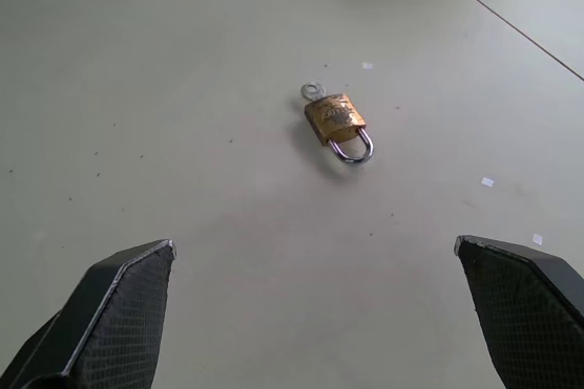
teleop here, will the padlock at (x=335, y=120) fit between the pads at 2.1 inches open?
yes
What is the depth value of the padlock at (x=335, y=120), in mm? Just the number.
202
